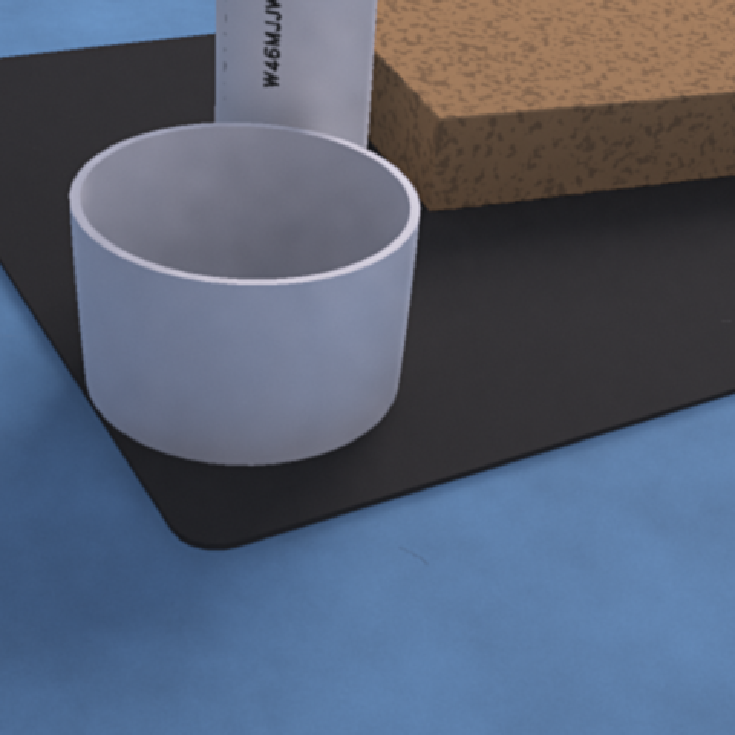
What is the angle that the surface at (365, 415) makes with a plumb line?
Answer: 3 deg
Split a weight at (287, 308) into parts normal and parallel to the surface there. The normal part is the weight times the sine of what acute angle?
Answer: 0 deg
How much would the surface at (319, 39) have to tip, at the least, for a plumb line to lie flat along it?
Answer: 0 deg
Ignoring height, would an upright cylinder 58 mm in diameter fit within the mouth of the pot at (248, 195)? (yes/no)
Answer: yes
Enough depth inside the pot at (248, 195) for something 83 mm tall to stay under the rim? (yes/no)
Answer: no
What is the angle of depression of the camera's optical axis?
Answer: 34 deg
